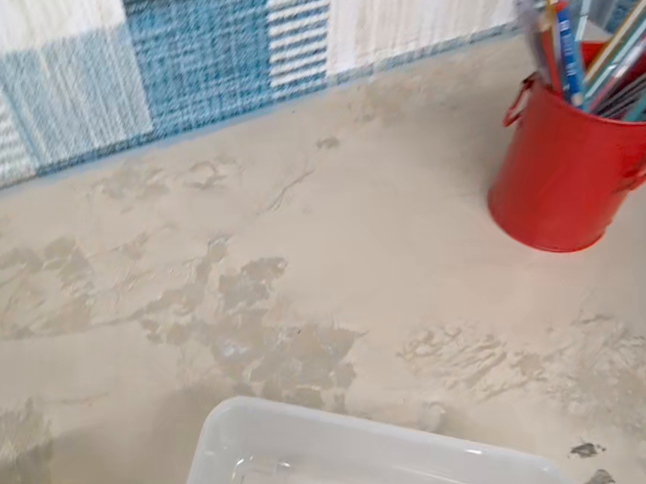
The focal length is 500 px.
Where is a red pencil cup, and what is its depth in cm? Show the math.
Pixel: (579, 159)
Opposite edges: (558, 251), (596, 116)
Size in pixels = √((596 - 558)² + (251 - 116)²) = 140 px
Actual size ≈ 10.6 cm
Distance from the camera = focal length · actual size / size in pixels = 500 · 10.6 / 140 = 37.9 cm
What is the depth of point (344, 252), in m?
0.422
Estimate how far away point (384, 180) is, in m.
0.467
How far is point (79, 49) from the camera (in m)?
0.467
